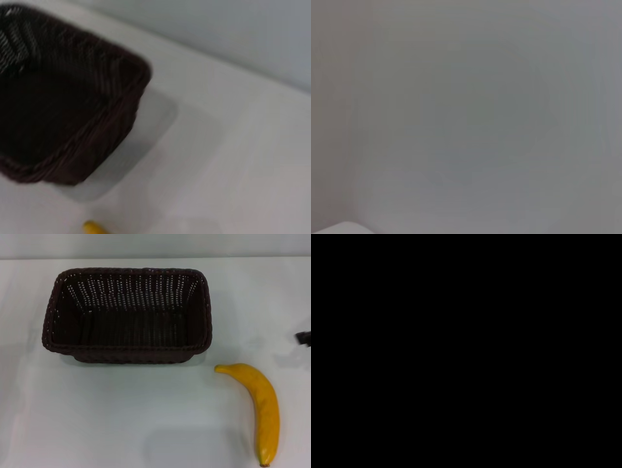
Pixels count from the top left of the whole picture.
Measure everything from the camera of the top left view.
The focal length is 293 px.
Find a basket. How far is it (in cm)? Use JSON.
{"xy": [63, 97], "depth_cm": 44.1}
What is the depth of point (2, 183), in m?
0.369
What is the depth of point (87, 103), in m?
0.432
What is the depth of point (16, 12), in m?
0.422
